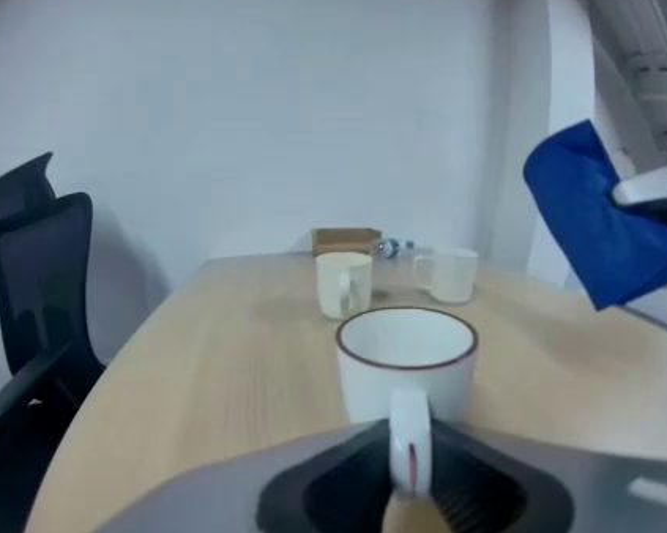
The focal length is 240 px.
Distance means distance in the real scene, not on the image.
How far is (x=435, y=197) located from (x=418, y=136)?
10.23 inches

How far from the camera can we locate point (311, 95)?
2.483 feet

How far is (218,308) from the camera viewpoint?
16.67 inches

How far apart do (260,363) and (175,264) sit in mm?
720

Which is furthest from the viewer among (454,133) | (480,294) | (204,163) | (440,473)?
(454,133)

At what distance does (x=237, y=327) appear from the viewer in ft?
1.158

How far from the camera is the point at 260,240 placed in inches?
33.39

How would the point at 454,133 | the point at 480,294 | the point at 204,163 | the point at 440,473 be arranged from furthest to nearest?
the point at 454,133 → the point at 204,163 → the point at 480,294 → the point at 440,473

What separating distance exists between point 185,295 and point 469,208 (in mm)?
1098

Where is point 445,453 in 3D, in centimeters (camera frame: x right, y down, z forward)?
(3.9, 7.1, 6.6)

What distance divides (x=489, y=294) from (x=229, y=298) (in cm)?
54.6

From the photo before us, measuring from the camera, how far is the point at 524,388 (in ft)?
0.584

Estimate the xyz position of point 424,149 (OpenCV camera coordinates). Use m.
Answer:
(0.342, -0.483, 0.872)

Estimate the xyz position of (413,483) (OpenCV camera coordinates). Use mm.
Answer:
(30, 93, 72)

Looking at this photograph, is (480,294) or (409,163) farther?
(409,163)

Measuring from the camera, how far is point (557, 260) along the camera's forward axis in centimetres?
89.6

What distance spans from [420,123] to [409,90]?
0.137 metres

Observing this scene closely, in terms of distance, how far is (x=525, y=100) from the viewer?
789mm

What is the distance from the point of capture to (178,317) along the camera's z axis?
0.388 meters

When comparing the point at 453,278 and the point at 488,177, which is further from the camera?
the point at 488,177

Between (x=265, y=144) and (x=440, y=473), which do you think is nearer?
(x=440, y=473)

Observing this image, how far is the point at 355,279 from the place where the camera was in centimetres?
34.0

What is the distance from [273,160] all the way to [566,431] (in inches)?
36.88
